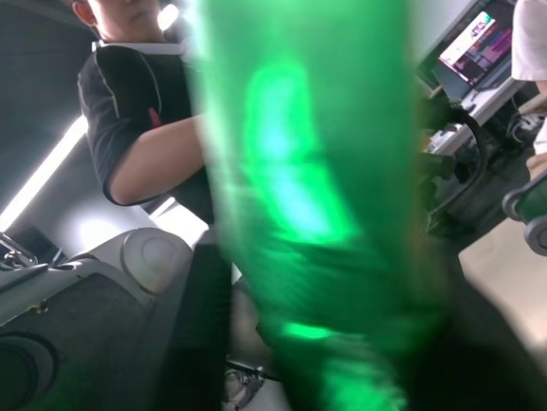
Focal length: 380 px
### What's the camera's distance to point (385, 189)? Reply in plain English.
6.1 centimeters or so.

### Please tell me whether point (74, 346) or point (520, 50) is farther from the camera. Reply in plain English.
It's point (520, 50).

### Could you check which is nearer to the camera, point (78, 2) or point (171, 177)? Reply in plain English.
Point (171, 177) is closest.

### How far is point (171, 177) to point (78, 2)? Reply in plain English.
I get 48.3 centimeters.

